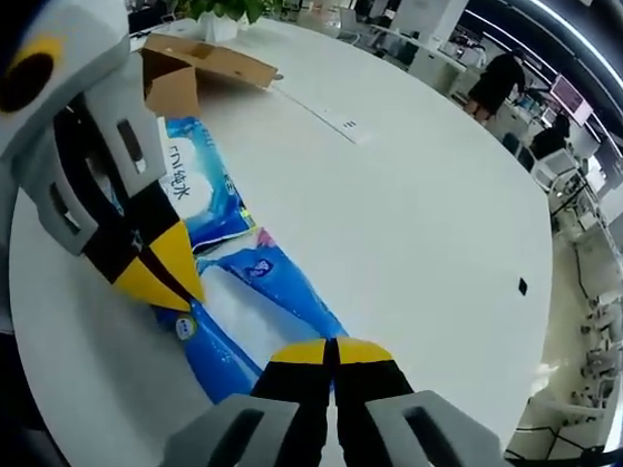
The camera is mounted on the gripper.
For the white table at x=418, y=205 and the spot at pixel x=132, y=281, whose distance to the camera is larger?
The white table at x=418, y=205
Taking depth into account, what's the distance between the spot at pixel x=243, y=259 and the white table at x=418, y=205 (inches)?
9.0 in
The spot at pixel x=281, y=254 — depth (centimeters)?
15.7 cm
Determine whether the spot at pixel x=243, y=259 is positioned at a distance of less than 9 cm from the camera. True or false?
False
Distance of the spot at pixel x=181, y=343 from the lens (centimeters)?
14.7 cm
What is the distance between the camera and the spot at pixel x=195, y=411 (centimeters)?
12.1 cm
